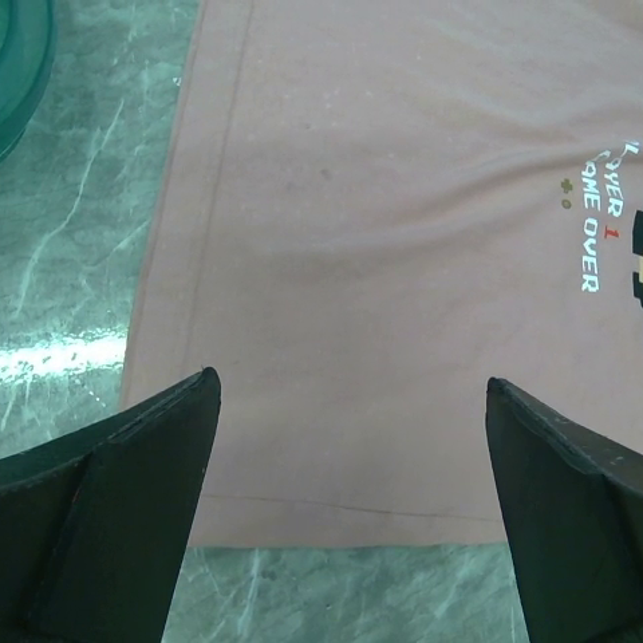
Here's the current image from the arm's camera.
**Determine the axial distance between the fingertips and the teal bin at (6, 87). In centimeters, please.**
11.9 centimeters.

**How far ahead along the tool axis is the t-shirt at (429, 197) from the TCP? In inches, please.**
8.0 inches.

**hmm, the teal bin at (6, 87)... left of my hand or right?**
Left.

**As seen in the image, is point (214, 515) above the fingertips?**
No.

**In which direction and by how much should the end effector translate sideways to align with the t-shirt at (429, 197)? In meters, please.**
Right: 0.041 meters.

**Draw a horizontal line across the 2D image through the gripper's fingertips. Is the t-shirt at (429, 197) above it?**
Yes.

